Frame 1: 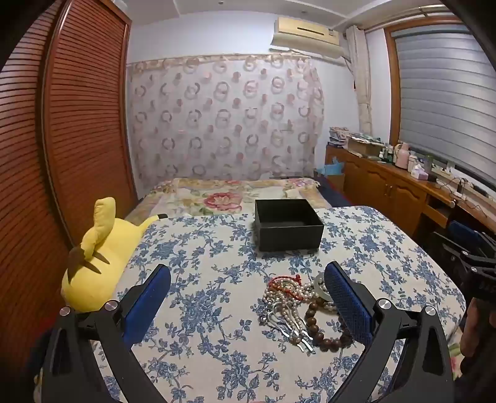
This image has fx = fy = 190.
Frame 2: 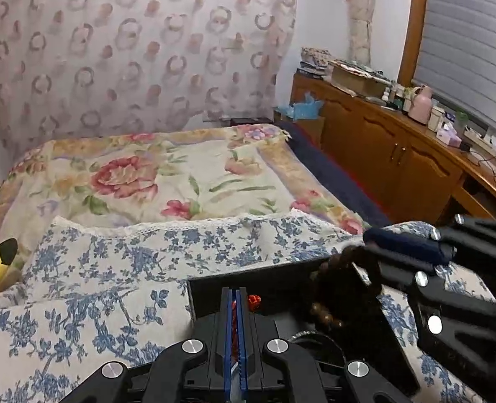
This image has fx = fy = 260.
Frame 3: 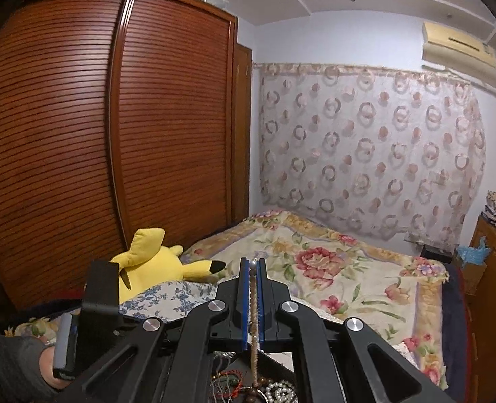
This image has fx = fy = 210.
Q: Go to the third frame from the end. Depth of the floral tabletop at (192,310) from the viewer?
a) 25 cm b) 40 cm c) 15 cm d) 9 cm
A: a)
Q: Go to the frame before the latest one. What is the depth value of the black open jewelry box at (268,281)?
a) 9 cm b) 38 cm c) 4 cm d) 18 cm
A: d)
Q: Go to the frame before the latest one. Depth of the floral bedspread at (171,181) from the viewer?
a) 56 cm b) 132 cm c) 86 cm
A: c)
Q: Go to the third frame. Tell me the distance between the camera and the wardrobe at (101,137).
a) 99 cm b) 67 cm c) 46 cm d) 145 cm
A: b)
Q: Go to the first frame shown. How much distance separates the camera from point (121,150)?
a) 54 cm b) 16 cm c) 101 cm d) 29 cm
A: c)
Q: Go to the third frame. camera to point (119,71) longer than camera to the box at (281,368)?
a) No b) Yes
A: b)
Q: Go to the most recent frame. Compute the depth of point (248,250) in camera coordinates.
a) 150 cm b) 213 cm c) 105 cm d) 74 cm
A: c)
